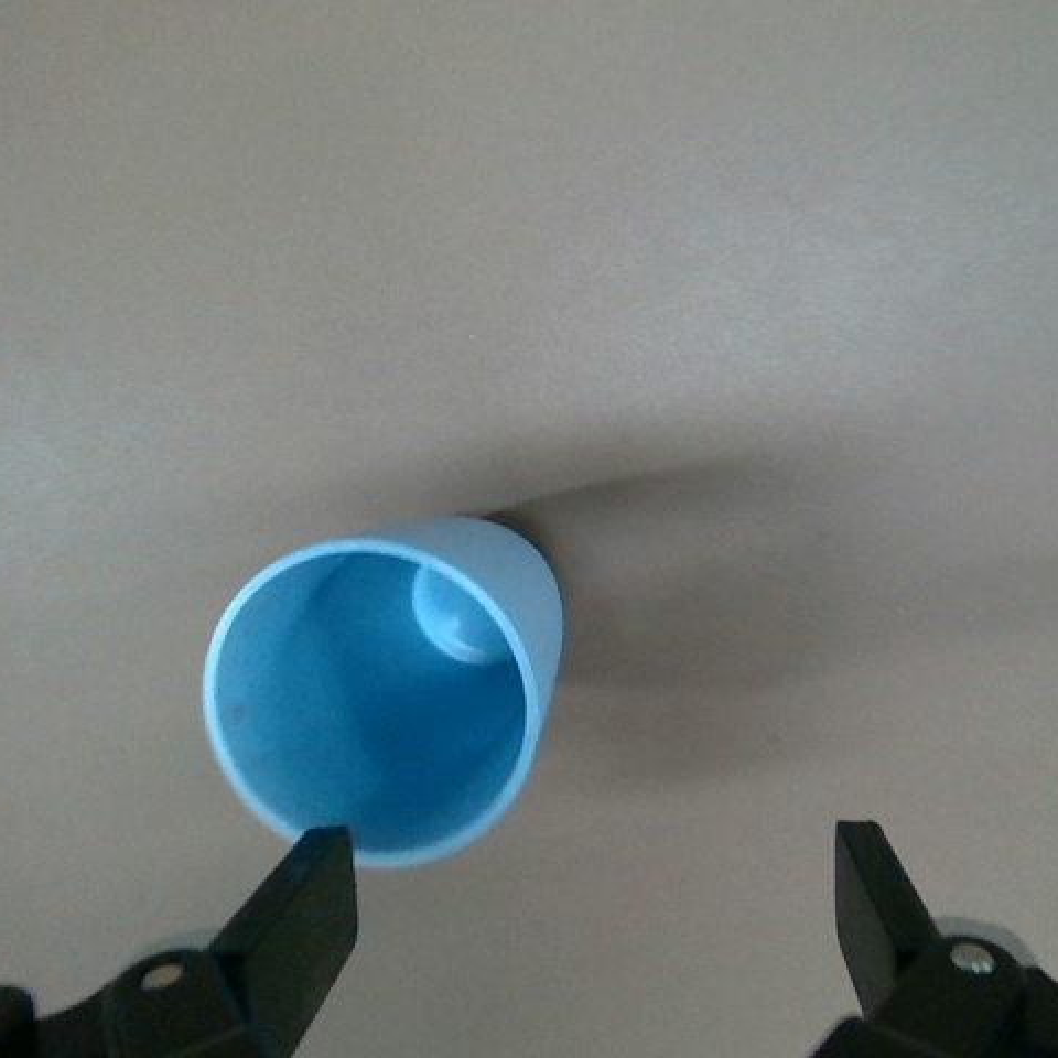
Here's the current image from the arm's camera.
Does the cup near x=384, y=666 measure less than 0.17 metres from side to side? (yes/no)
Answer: yes
